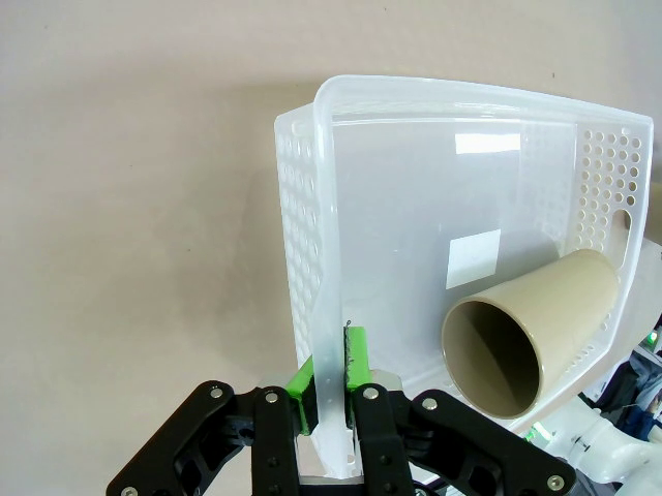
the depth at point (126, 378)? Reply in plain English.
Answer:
The distance from the camera to point (126, 378) is 19.6 cm.
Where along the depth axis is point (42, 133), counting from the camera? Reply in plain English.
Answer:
The distance between the lens and point (42, 133) is 14.0 cm.
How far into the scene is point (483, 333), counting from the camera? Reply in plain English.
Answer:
From the viewpoint of this photo, point (483, 333) is 24.8 cm away.
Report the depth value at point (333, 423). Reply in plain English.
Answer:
From the lens, point (333, 423) is about 13.8 cm away.
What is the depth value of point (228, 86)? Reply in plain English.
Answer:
The estimated depth of point (228, 86) from the camera is 16.8 cm.
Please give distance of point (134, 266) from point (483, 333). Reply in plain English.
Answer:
The distance from point (134, 266) to point (483, 333) is 22.8 cm.
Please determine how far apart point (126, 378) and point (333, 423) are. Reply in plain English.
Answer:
Point (126, 378) and point (333, 423) are 13.8 cm apart.
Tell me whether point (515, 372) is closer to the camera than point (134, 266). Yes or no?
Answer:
No
